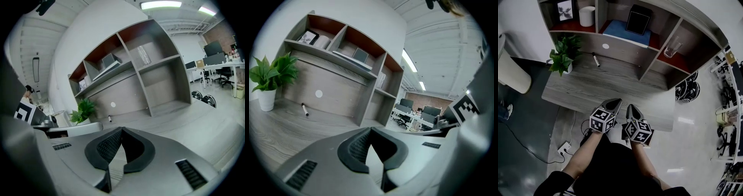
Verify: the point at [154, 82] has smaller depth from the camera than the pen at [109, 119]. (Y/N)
Y
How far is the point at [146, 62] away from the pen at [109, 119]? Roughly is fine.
51 cm
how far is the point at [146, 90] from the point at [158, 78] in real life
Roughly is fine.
12 cm
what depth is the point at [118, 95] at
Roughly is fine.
49 cm
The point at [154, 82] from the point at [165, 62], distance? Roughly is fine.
15 cm
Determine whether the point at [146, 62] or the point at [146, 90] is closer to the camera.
The point at [146, 62]
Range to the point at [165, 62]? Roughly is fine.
25 cm
